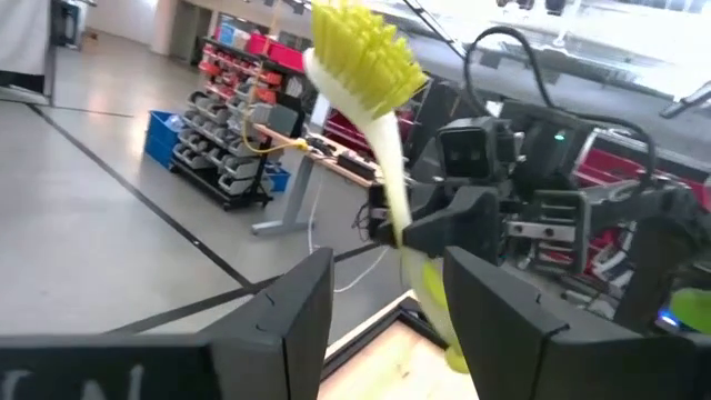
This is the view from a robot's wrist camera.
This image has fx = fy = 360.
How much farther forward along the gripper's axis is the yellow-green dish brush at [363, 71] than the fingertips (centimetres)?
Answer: ~10.7 cm
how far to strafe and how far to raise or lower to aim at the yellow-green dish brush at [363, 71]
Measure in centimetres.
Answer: Left: 0.8 cm, up: 5.6 cm
